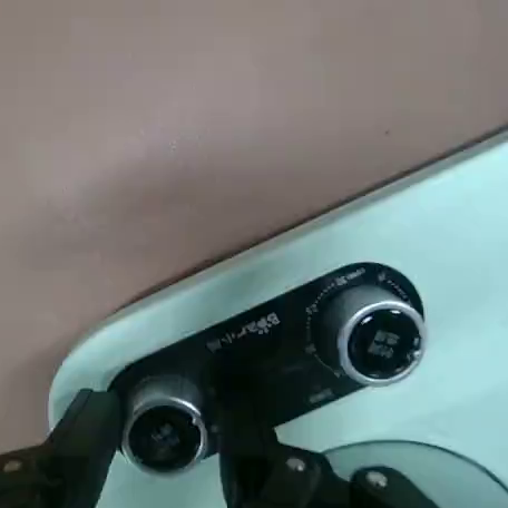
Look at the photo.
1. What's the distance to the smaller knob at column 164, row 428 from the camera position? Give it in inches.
5.7 inches
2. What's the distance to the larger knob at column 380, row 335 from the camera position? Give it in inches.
5.6 inches
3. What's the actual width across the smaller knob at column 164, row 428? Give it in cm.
2.7 centimeters
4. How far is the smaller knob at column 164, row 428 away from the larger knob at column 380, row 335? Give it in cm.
7.8 centimeters
